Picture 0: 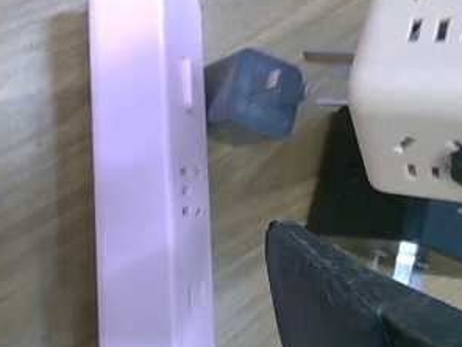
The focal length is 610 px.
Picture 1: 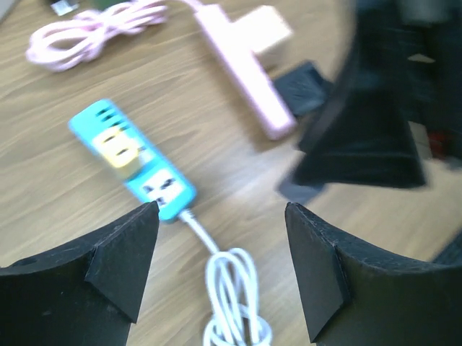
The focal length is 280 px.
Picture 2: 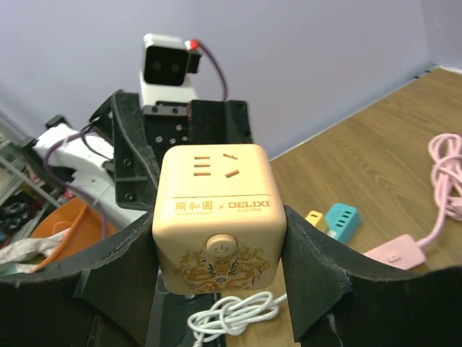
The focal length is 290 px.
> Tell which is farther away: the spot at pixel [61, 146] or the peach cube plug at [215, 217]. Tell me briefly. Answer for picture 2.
The spot at pixel [61, 146], it's more distant.
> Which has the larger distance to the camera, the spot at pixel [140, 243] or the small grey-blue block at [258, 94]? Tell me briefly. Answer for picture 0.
It would be the small grey-blue block at [258, 94].
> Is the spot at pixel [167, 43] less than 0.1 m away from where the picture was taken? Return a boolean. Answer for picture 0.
False
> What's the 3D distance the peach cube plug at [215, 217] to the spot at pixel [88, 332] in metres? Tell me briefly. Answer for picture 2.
It's about 0.057 m.
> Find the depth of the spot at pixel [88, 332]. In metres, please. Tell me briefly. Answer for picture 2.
About 0.071 m from the camera.
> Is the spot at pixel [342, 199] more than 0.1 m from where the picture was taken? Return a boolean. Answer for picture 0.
True
